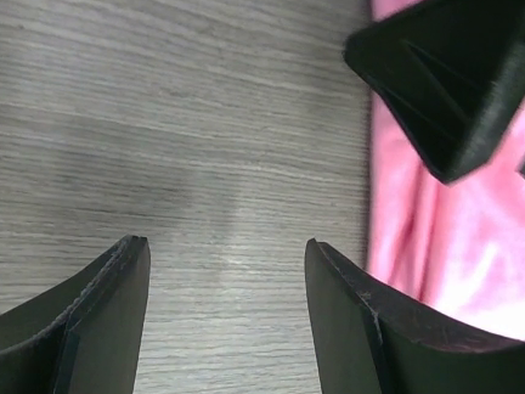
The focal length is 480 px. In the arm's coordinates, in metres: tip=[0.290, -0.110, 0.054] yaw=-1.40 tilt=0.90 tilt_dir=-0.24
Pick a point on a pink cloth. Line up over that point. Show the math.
Pink cloth: at (515, 258)
Where the gripper would land: (179, 230)
Offset right in the picture ~ 0.166 m
Offset up in the picture ~ -0.021 m
Picture right, in the arm's axes = (cos(yaw), sin(yaw)) = (cos(-1.40), sin(-1.40)) = (0.170, -0.985)
Picture up, in the arm's axes = (-sin(yaw), cos(yaw)) = (0.985, 0.170)
Move = offset right * picture right + offset up * picture up = 0.166 * (0.170, -0.985) + (-0.021) * (0.985, 0.170) = (0.008, -0.167) m
Target = tip + move = (0.290, -0.110) + (0.008, -0.167) = (0.298, -0.277) m
Length of the move = sqrt(0.008**2 + (-0.167)**2) = 0.167 m
Already lined up (within 0.02 m)? 0.167 >= 0.02, so no
